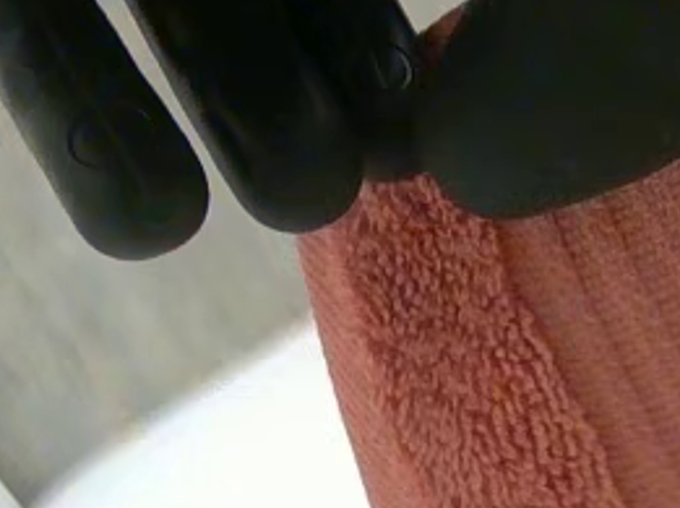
Operator: Estimate the distance between the camera and the point at 24,407. Reply in plain English.
Robot: 28.0 inches or so.
Operator: Let me check the distance from the point at 115,379 to the point at 113,316. Reply in plain English.
Robot: I get 1.8 inches.
Operator: Camera-to-point at 321,496 range? Reply in plain English.
Robot: Around 19.0 inches.
